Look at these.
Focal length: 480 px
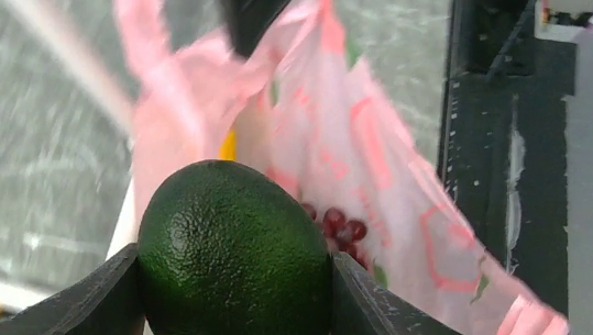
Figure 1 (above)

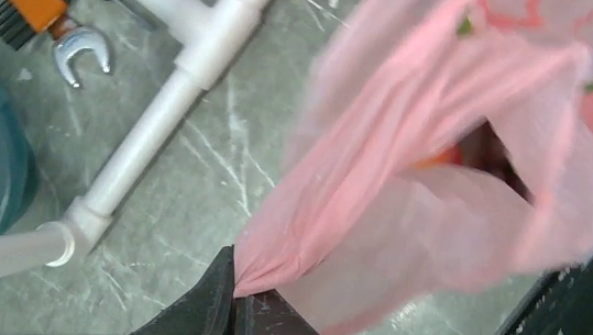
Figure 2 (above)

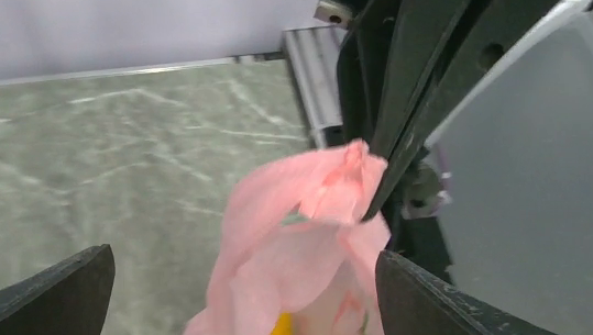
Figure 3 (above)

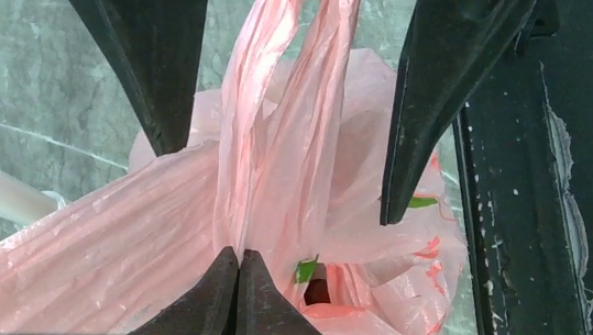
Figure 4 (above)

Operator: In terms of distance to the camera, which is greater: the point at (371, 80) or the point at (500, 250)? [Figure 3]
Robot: the point at (500, 250)
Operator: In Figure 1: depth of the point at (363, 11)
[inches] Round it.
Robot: 23 inches
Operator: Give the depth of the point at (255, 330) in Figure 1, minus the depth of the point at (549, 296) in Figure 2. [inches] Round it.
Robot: -10 inches
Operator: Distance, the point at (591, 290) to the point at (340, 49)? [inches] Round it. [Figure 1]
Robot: 13 inches
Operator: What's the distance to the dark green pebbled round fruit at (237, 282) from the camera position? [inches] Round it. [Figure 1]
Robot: 5 inches
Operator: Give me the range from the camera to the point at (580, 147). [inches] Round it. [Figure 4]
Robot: 15 inches
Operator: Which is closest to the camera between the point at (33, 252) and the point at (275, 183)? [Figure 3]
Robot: the point at (275, 183)
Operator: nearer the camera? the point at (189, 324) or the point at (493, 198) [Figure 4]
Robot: the point at (189, 324)
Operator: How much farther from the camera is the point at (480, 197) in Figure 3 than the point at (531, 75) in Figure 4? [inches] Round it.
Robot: 10 inches
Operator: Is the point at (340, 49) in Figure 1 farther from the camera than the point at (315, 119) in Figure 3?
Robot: no
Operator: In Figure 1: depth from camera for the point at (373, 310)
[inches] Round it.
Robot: 4 inches
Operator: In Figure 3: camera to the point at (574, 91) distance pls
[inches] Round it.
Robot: 30 inches
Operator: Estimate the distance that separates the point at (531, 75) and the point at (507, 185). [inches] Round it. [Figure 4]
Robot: 4 inches
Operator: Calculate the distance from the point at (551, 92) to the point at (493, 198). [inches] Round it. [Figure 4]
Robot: 4 inches
